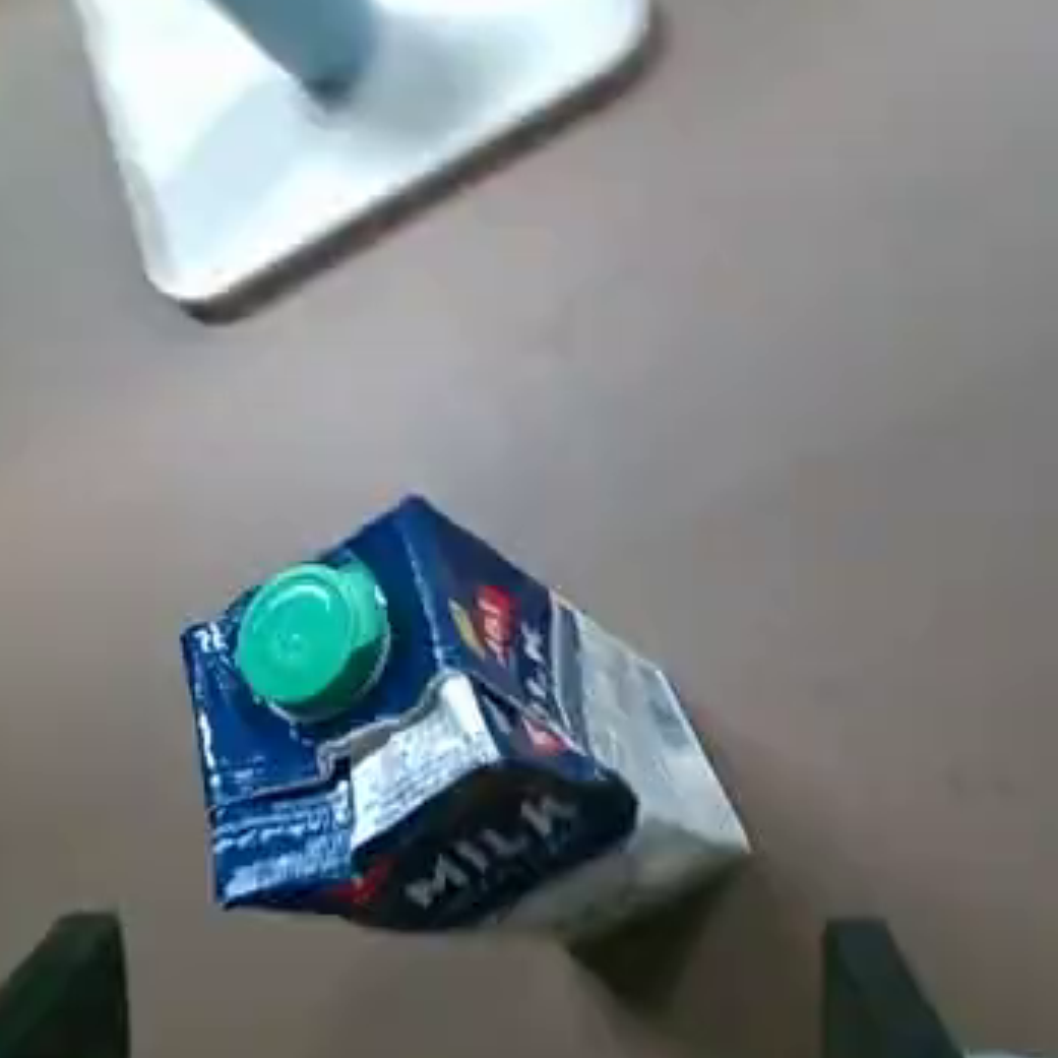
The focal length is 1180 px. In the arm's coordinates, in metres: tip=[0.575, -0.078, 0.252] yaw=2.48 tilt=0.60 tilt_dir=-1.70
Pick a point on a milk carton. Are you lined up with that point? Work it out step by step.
Milk carton: at (437, 745)
Where the gripper would land, going straight down: (786, 973)
Offset right in the picture ~ -0.033 m
Offset up in the picture ~ 0.038 m
Picture right, in the arm's axes = (cos(yaw), sin(yaw)) = (cos(2.48), sin(2.48)) = (-0.789, 0.614)
Picture up, in the arm's axes = (-sin(yaw), cos(yaw)) = (-0.614, -0.789)
Move = offset right * picture right + offset up * picture up = -0.033 * (-0.789, 0.614) + 0.038 * (-0.614, -0.789) = (0.003, -0.050) m
Goal = tip + move = (0.575, -0.078) + (0.003, -0.050) = (0.578, -0.128) m
Distance to move = sqrt(0.003**2 + (-0.050)**2) = 0.050 m
Lined up (within 0.02 m)? 0.050 >= 0.02, so no
